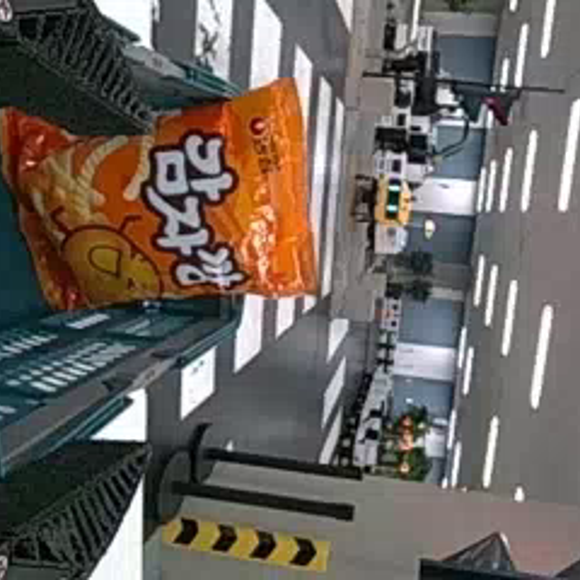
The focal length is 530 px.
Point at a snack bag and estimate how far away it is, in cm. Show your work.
Position in the image: (163, 213)
Opposite edges: (21, 216), (304, 186)
Span in pixels = √((304 − 21)² + (216 − 186)²) = 285 px
Physical span ≈ 21.6 cm
Distance = focal length × physical span ÷ span in pixels = 530 × 21.6 ÷ 285 = 40.2 cm
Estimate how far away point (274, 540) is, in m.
2.402
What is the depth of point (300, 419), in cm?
549.6
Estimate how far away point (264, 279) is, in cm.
41.9
